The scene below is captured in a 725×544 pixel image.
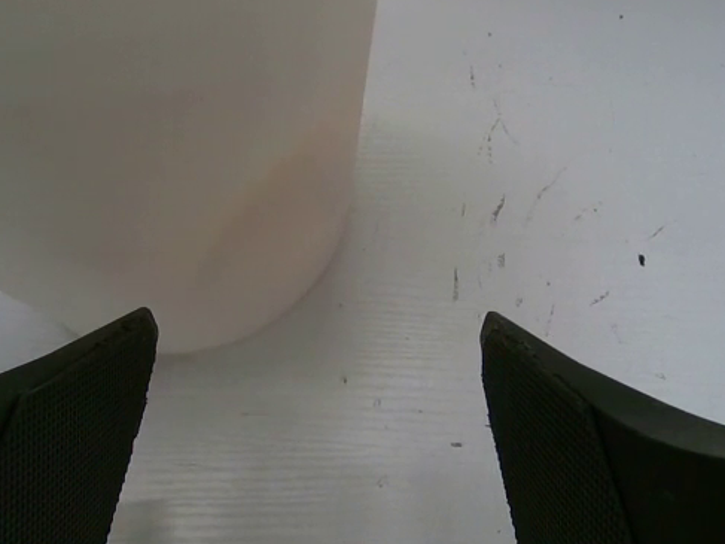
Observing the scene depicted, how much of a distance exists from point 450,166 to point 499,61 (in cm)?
7.3

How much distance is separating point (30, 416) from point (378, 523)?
0.537ft

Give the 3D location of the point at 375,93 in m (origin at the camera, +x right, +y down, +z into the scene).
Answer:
(0.007, -0.092, 0.300)

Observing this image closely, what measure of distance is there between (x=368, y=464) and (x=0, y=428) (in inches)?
6.64

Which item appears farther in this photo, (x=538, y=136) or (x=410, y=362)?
(x=538, y=136)

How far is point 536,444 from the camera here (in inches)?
4.19

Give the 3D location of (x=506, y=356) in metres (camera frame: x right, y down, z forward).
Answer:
(0.030, 0.018, 0.124)

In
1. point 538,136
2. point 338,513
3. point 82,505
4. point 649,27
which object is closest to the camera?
point 82,505

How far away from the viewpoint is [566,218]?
27.7 centimetres

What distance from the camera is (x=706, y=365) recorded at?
0.251 metres

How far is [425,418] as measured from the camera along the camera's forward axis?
239 mm

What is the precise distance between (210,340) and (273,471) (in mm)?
58

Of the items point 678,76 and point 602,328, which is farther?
point 678,76

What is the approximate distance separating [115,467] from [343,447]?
0.405ft

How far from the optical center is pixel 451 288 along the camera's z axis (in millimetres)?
261

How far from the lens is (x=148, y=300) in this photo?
186 mm

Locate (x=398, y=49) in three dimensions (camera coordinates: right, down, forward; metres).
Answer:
(0.019, -0.120, 0.313)

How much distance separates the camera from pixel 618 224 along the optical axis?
0.907ft

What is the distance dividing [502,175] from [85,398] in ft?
0.738

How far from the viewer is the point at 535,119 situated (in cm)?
29.8

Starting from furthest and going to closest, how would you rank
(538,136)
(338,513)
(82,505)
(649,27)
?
(649,27) > (538,136) > (338,513) > (82,505)

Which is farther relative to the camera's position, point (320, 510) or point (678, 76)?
point (678, 76)

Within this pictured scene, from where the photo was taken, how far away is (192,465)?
9.00 inches
